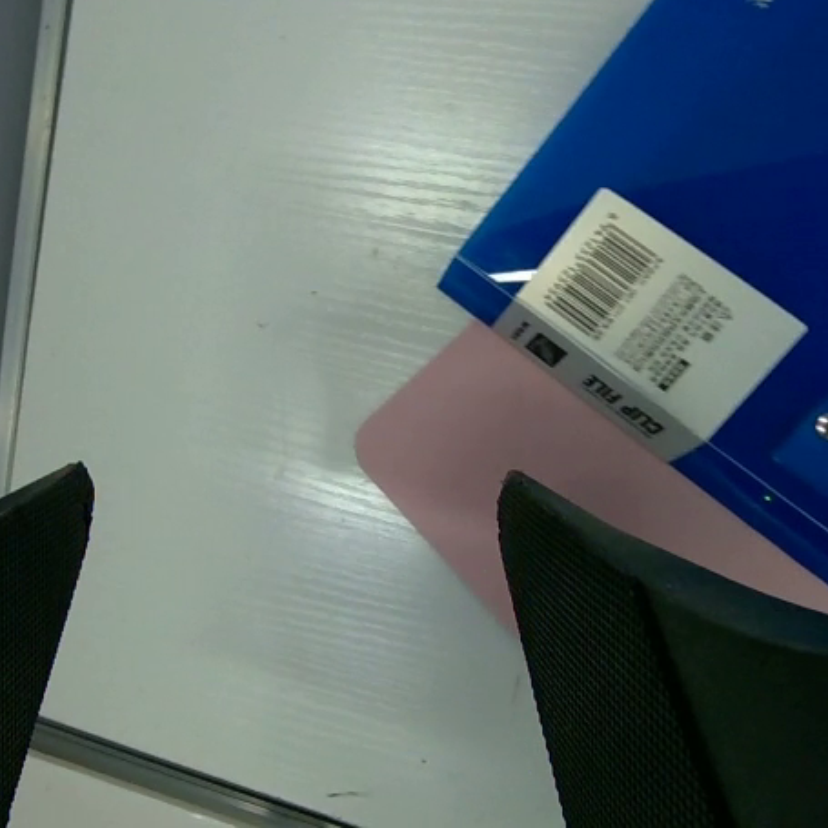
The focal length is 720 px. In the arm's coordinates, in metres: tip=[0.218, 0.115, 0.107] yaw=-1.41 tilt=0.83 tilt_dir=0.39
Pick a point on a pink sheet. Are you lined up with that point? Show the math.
Pink sheet: pixel (479, 414)
Spot straight below the gripper: (373, 425)
Offset right in the image ≈ 0.036 m
Offset up in the image ≈ 0.005 m
Image right, in the arm's axes = (cos(yaw), sin(yaw)) = (cos(-1.41), sin(-1.41)) = (0.160, -0.987)
Image up, in the arm's axes = (-sin(yaw), cos(yaw)) = (0.987, 0.160)
Move = offset right * image right + offset up * image up = 0.036 * (0.160, -0.987) + 0.005 * (0.987, 0.160) = (0.011, -0.035) m
New position = tip + move = (0.218, 0.115) + (0.011, -0.035) = (0.229, 0.080) m
Length of the move = sqrt(0.011^2 + (-0.035)^2) = 0.037 m
Lined up (within 0.02 m)? 0.037 >= 0.02, so no
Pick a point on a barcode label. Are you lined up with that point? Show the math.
Barcode label: pixel (614, 264)
Spot straight below the gripper: (373, 425)
Offset right in the image ≈ 0.074 m
Offset up in the image ≈ 0.053 m
Image right, in the arm's axes = (cos(yaw), sin(yaw)) = (cos(-1.41), sin(-1.41)) = (0.160, -0.987)
Image up, in the arm's axes = (-sin(yaw), cos(yaw)) = (0.987, 0.160)
Move = offset right * image right + offset up * image up = 0.074 * (0.160, -0.987) + 0.053 * (0.987, 0.160) = (0.064, -0.065) m
New position = tip + move = (0.218, 0.115) + (0.064, -0.065) = (0.282, 0.050) m
Length of the move = sqrt(0.064^2 + (-0.065)^2) = 0.091 m
Lined up (within 0.02 m)? 0.091 >= 0.02, so no
